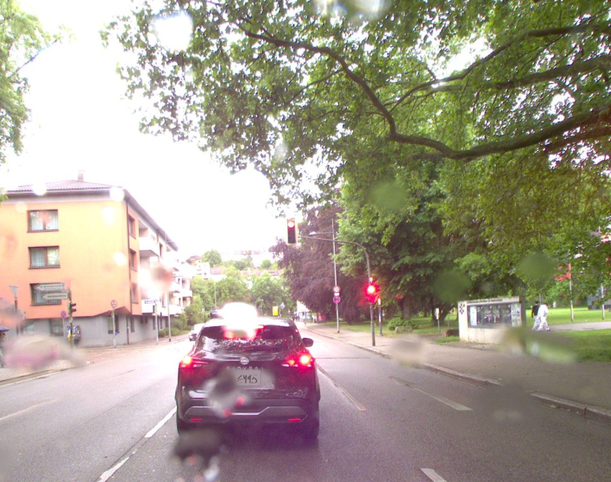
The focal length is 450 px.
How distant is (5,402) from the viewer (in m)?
8.74

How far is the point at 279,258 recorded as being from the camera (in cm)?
6502

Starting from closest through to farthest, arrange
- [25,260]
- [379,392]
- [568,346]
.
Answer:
[379,392], [568,346], [25,260]

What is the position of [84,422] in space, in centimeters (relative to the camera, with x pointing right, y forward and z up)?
(-356, 647, -284)

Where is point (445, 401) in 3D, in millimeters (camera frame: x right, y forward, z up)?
(2501, 7966, -2877)

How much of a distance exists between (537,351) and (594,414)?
7354mm

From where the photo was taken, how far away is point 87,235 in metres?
32.9

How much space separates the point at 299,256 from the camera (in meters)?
64.6

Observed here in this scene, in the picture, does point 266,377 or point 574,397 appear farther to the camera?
point 574,397

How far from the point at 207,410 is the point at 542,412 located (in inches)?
215

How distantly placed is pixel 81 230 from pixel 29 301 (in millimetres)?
6609

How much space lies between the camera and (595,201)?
22.3 metres

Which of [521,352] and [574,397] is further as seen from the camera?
[521,352]

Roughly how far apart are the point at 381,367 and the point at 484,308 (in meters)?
7.32

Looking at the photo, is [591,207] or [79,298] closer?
[591,207]

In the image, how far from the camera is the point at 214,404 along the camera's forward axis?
4.83 m

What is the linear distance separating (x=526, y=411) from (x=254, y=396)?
4.76 meters

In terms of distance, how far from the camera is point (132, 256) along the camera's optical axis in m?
37.4

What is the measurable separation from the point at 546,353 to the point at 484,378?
4081 mm

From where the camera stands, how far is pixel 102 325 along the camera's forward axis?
1266 inches

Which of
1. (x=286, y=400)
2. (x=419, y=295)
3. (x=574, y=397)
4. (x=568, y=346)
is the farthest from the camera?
(x=419, y=295)

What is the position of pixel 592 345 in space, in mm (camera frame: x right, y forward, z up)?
(8690, 14246, -3247)

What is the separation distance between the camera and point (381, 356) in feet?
59.0
